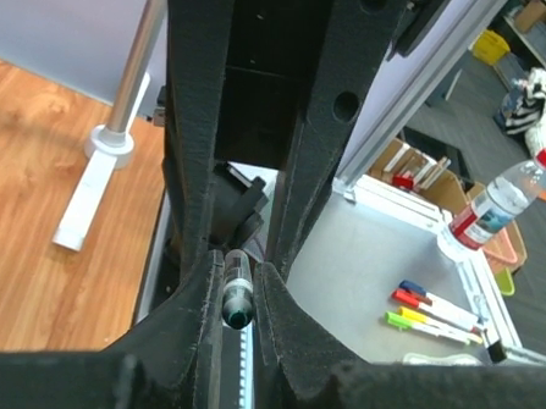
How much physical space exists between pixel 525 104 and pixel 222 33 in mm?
4524

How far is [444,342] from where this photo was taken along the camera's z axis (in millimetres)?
745

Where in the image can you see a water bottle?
(495, 209)

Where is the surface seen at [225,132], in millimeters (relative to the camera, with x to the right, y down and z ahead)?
(-19, -29, 210)

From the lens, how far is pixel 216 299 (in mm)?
108

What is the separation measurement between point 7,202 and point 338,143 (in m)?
0.479

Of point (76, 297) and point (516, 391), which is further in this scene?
point (76, 297)

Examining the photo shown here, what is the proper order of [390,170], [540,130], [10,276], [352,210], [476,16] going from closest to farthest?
1. [10,276]
2. [476,16]
3. [352,210]
4. [390,170]
5. [540,130]

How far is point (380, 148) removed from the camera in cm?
83.5

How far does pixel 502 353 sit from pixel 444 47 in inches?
17.20

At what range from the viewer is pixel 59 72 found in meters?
0.778

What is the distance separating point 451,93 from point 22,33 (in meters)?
4.008

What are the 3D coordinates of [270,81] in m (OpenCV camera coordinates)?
(-0.001, -0.045, 0.190)

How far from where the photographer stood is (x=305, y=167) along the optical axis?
0.169m

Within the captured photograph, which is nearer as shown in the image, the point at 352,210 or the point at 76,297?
the point at 76,297

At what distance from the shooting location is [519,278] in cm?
272.8

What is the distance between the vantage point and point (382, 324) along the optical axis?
0.706 metres

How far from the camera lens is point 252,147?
0.214m
